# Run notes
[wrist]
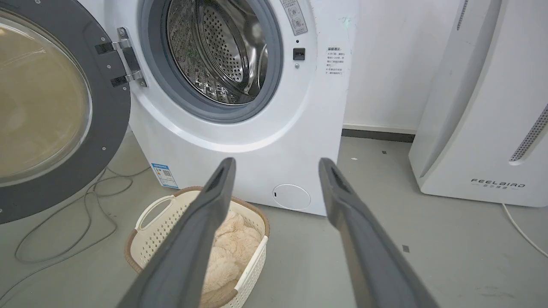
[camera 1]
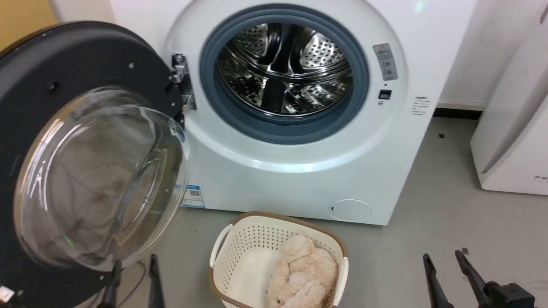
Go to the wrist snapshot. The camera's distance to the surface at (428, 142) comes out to 679mm.
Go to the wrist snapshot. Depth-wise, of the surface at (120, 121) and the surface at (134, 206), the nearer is the surface at (120, 121).
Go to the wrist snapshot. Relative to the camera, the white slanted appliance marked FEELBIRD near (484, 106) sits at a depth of 483mm.
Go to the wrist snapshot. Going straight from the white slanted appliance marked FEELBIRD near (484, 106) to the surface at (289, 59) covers 485mm.
